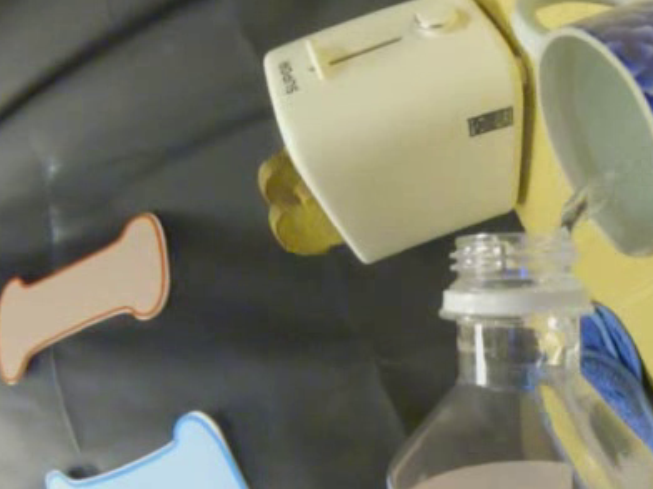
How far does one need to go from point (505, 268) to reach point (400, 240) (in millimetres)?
350

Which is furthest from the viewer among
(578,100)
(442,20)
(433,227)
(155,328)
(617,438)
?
(155,328)

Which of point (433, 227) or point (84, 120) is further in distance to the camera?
point (84, 120)

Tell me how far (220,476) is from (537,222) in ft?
1.440

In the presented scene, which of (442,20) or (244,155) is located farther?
(244,155)

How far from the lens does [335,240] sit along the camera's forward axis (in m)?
0.486

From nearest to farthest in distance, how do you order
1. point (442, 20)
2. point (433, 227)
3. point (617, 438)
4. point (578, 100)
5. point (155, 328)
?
point (617, 438)
point (578, 100)
point (442, 20)
point (433, 227)
point (155, 328)

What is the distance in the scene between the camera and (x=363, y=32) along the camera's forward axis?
328 millimetres

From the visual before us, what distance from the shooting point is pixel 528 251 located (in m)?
0.100

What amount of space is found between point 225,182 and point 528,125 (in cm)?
36.9

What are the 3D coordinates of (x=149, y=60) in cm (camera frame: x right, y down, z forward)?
(-25.3, -27.2, 64.8)

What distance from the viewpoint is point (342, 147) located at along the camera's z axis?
332 millimetres

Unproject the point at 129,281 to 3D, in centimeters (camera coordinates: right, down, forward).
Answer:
(-24.4, 4.3, 61.8)

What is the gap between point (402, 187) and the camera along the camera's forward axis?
0.382 m

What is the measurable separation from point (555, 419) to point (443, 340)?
0.423 m

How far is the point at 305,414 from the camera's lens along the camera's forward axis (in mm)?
510

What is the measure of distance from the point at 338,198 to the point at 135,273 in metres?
0.350

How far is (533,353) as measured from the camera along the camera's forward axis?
9.7 cm

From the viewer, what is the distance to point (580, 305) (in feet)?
0.319

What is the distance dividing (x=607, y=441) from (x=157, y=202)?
24.45 inches

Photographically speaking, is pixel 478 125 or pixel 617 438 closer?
pixel 617 438

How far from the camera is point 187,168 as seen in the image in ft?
2.096

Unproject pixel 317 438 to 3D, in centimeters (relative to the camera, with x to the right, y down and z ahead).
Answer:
(-1.9, 21.4, 50.0)
